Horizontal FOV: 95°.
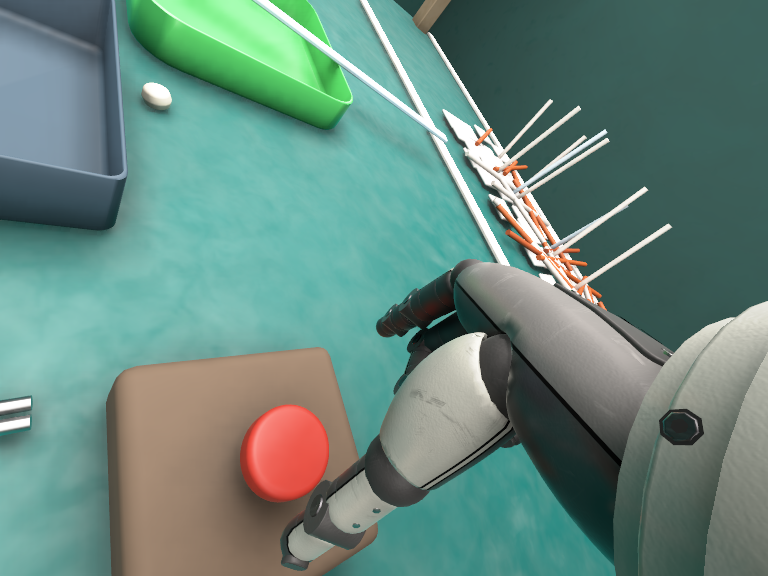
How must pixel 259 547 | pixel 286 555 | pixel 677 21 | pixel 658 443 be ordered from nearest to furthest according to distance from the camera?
pixel 658 443
pixel 286 555
pixel 259 547
pixel 677 21

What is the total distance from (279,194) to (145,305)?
0.661 ft

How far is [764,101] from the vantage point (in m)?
1.52

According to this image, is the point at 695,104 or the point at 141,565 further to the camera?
the point at 695,104

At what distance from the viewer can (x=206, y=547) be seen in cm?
17.1

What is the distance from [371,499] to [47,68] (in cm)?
42.4

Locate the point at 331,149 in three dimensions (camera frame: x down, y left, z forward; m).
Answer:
(-0.211, 0.080, 0.532)

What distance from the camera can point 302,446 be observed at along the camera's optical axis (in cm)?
19.1

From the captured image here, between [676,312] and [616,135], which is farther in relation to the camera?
[616,135]

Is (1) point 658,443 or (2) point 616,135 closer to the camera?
(1) point 658,443

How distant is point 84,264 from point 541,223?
3.418ft

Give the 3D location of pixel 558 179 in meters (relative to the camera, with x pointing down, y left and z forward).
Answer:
(-0.658, -1.058, 2.120)

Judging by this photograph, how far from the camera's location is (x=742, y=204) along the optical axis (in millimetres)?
1558

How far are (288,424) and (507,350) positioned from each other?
15.5 cm

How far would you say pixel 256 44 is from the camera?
536 millimetres

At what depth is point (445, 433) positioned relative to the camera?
7.5 cm

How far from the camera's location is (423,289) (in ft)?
0.46

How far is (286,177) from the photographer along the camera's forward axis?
0.43 meters

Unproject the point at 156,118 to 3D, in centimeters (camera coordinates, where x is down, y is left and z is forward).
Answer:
(-16.9, 22.7, 34.9)

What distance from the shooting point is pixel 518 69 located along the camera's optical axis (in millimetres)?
2321

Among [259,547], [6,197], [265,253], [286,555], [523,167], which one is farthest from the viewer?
[523,167]

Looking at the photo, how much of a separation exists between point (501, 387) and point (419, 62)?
1.35 meters

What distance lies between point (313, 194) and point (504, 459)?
0.41m
